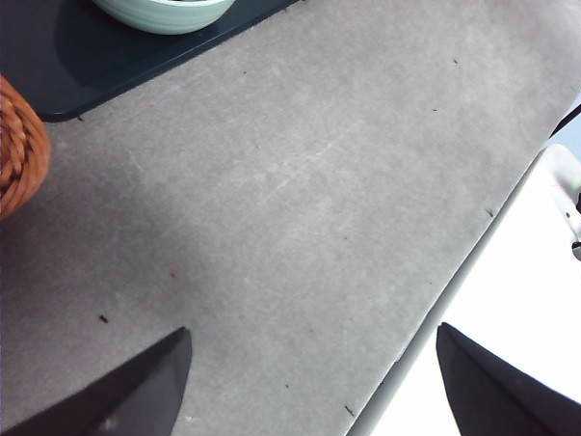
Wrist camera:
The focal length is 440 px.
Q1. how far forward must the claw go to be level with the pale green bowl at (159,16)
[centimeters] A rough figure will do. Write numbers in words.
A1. Eighteen centimetres

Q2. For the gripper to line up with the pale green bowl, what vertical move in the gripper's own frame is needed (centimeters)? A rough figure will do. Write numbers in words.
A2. Ten centimetres up

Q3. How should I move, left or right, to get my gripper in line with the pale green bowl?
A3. Left

